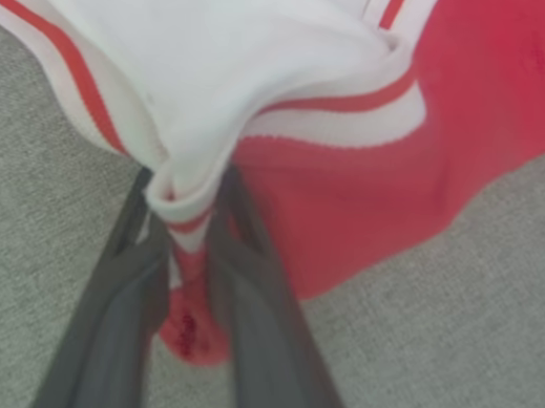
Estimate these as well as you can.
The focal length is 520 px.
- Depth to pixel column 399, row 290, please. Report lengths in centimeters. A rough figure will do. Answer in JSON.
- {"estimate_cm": 16}
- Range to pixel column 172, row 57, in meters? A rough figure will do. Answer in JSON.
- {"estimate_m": 0.10}
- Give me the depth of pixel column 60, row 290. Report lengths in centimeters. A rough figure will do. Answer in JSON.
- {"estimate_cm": 14}
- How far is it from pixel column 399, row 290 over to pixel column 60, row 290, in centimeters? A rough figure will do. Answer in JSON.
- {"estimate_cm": 10}
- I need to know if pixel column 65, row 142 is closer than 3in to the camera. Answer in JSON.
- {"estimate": false}
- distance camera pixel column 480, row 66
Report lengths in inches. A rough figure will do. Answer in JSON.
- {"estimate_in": 6}
